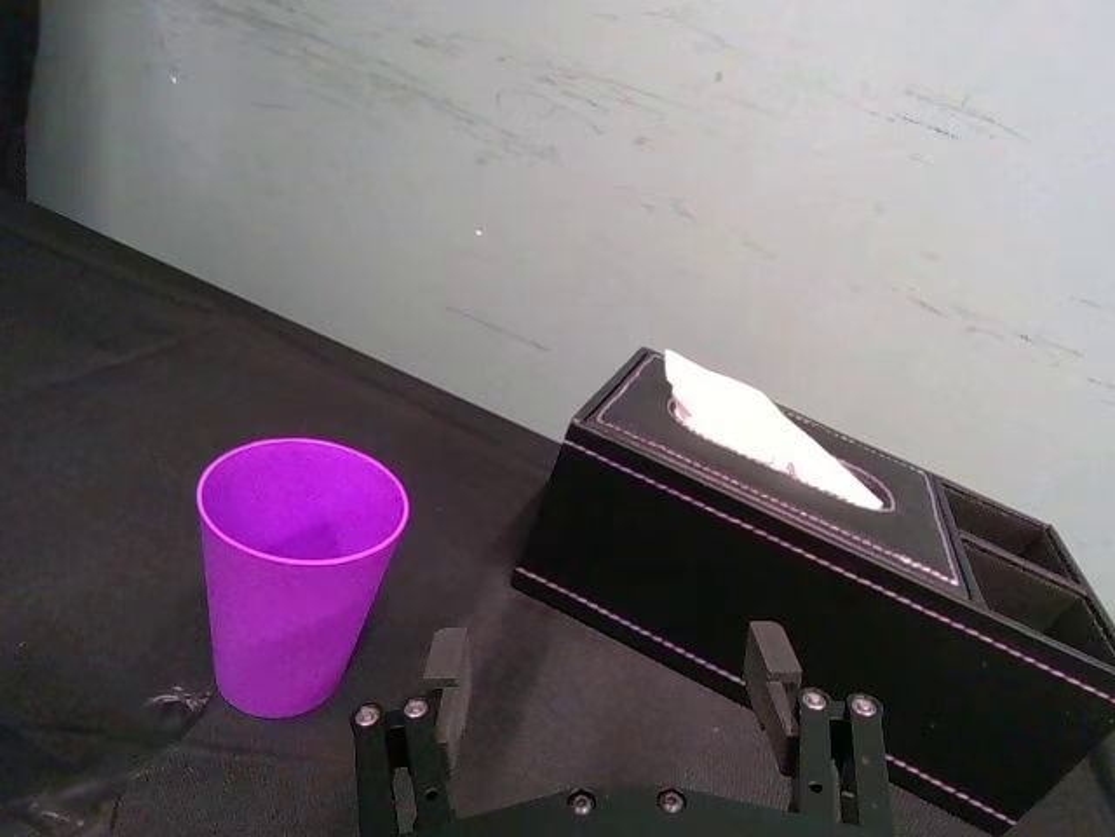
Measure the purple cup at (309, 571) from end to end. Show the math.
Real size ≈ 9.3 cm
Endpoints: (296, 438), (323, 702)
Apparent size = √((323 - 296)² + (702 - 438)²) = 265 px
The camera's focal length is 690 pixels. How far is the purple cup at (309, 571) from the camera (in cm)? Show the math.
Depth = focal length × real size / apparent size = 690 × 9.3 / 265 = 24.2 cm
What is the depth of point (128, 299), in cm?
45.0
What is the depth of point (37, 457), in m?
0.305
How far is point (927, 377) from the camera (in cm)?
60.7
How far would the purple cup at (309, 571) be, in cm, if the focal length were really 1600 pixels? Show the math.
Depth = focal length × real size / apparent size = 1600 × 9.3 / 265 = 56.2 cm
